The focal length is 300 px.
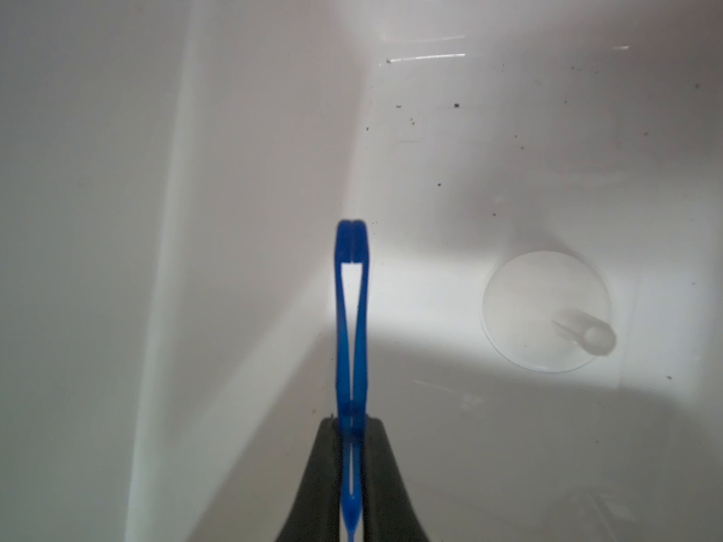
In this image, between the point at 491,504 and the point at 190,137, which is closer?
the point at 190,137

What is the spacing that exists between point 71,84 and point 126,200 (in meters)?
0.025

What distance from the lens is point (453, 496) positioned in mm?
185

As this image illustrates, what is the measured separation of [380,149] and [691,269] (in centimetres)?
16.8

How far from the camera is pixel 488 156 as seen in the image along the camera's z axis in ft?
0.582

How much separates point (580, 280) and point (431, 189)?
92 millimetres

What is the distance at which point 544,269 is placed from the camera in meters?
0.167

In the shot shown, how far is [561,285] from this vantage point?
16.5 cm

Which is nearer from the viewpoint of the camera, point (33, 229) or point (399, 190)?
point (33, 229)

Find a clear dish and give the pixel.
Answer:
(543, 310)

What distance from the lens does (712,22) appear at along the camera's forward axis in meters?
0.144

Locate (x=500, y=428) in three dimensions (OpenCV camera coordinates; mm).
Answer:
(78, 83, 176)

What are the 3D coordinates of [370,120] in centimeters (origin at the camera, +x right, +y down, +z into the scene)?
(0.6, -9.4, 19.9)

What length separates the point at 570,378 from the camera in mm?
164

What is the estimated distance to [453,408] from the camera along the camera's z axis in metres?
0.184

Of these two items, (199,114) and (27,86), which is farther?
(199,114)

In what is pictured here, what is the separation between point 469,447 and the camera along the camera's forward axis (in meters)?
0.181

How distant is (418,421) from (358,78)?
20.4 centimetres
